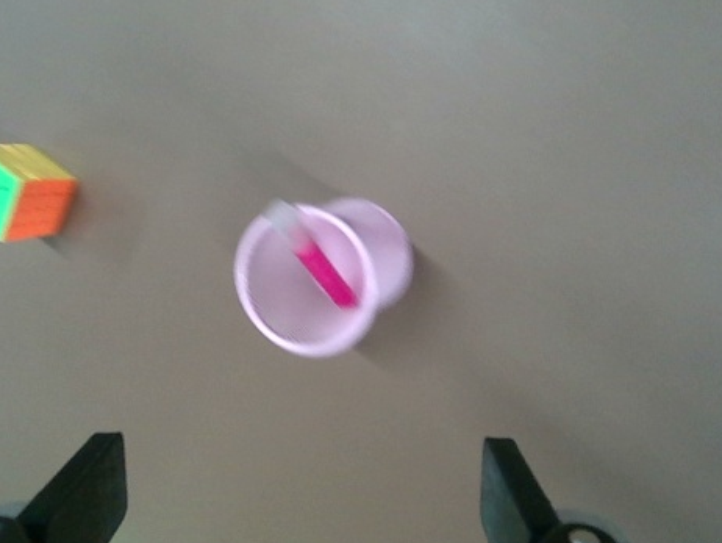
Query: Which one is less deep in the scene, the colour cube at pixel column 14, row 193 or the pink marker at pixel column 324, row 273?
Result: pink marker
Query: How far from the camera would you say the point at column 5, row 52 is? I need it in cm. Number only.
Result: 52.0
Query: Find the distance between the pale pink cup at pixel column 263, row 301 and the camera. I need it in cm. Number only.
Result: 39.0
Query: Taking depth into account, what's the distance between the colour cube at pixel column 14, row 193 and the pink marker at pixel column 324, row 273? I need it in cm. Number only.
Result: 27.0
